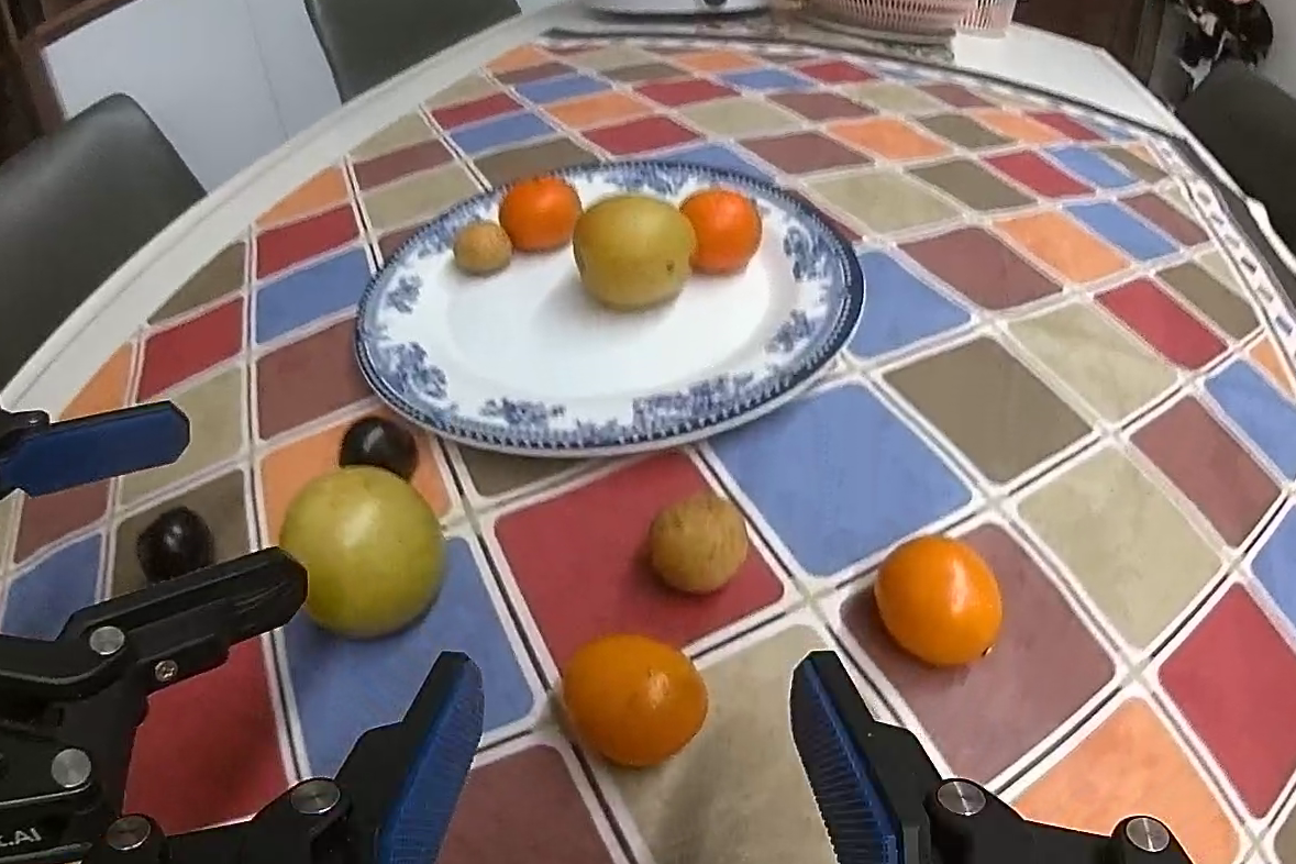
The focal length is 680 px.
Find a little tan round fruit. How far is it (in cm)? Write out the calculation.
Position in the image: (696, 547)
Opposite edges: (648, 544), (748, 544)
Size in the image = 748 − 648 = 100 px
Physical size ≈ 2.7 cm
Distance = focal length × physical size / size in the image = 680 × 2.7 / 100 = 18.4 cm
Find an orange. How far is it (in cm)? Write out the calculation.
Position in the image: (629, 690)
Opposite edges: (582, 646), (682, 747)
Size in the image = √((682 − 582)² + (747 − 646)²) = 142 px
Physical size ≈ 3.3 cm
Distance = focal length × physical size / size in the image = 680 × 3.3 / 142 = 15.8 cm
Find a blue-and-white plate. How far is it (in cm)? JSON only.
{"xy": [507, 358], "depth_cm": 26.0}
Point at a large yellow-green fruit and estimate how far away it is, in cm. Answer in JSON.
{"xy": [366, 538], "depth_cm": 16.6}
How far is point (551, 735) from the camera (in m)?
0.167
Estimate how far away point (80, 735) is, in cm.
7.4
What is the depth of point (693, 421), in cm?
21.6
